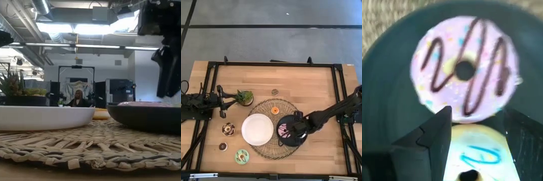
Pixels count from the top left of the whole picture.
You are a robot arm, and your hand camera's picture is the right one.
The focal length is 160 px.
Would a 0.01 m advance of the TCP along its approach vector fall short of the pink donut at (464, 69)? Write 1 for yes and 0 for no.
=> 1
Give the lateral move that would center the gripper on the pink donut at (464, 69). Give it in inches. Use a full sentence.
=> Lining my fingers up with the pink donut at (464, 69) takes a sideways move of 0.4 in left.
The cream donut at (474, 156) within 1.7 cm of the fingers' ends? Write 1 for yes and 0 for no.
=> 0
